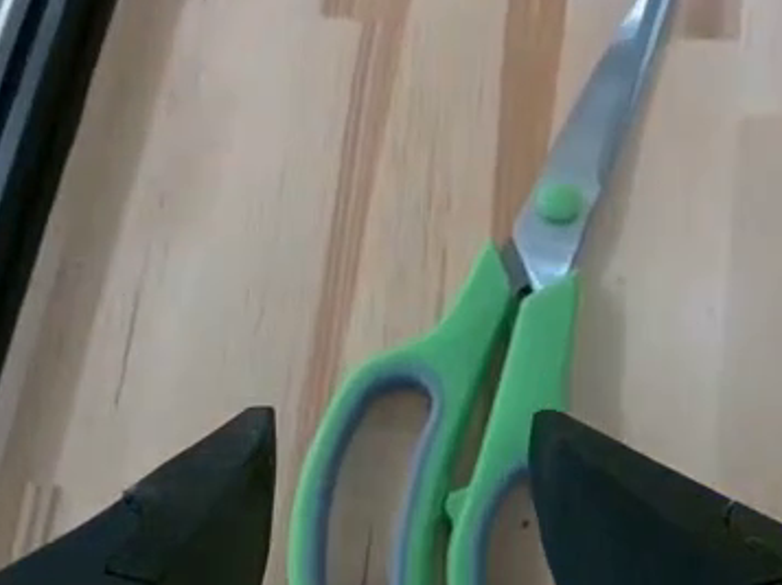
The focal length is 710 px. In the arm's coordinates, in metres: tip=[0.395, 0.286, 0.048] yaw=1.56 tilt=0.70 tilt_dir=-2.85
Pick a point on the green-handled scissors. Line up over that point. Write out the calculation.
Green-handled scissors: at (489, 478)
Spot straight below the gripper: (450, 474)
Error right in the picture ≈ 0.008 m
Error up in the picture ≈ -0.002 m
Picture right, in the arm's axes = (cos(yaw), sin(yaw)) = (cos(1.56), sin(1.56)) = (0.011, 1.000)
Picture up, in the arm's axes = (-sin(yaw), cos(yaw)) = (-1.000, 0.011)
Move = error right · picture right + error up · picture up = 0.008 · (0.011, 1.000) + (-0.002) · (-1.000, 0.011) = (0.002, 0.008) m
New position = tip + move = (0.395, 0.286) + (0.002, 0.008) = (0.397, 0.294) m
Distance to move = √(0.002² + 0.008²) = 0.008 m
Lined up already (within 0.02 m)? 0.008 < 0.02, so yes
